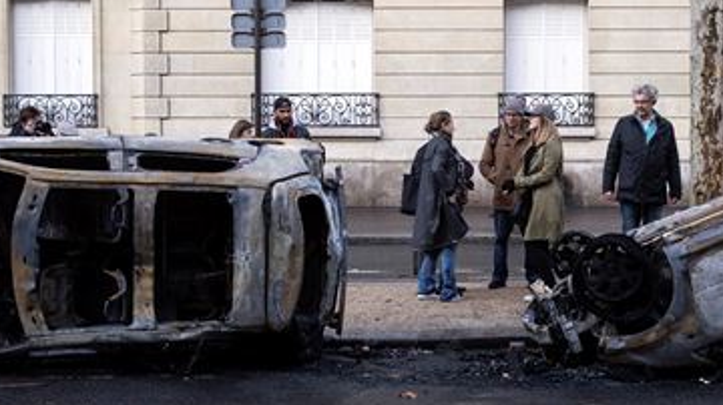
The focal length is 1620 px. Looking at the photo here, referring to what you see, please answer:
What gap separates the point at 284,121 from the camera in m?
15.0

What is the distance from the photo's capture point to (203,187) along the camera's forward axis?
30.5ft

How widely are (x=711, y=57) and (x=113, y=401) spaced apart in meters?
6.63

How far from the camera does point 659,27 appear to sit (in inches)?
953

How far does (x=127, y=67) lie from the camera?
81.2 feet

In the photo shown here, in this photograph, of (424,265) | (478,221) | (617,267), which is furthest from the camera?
(478,221)

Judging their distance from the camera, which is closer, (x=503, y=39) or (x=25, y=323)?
(x=25, y=323)

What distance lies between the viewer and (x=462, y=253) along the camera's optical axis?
18.6 m

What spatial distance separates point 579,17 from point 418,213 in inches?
489

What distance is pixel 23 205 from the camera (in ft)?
30.3

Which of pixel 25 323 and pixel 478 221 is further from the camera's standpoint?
pixel 478 221

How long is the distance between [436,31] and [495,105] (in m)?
1.42

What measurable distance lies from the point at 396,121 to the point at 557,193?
1195 cm

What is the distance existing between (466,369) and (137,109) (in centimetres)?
1548

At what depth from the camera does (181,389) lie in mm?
9205

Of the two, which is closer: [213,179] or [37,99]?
[213,179]

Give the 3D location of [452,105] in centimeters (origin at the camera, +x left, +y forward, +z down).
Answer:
(-137, 2431, -147)

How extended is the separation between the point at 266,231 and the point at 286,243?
14cm

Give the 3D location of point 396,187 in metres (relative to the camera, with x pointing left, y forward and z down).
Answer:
(-0.53, 24.25, -0.23)

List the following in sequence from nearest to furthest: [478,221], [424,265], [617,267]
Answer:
[617,267]
[424,265]
[478,221]

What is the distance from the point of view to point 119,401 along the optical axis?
885cm

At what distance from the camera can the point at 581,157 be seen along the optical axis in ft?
79.2

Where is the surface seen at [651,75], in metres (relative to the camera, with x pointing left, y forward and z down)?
(-4.37, 24.18, -1.92)
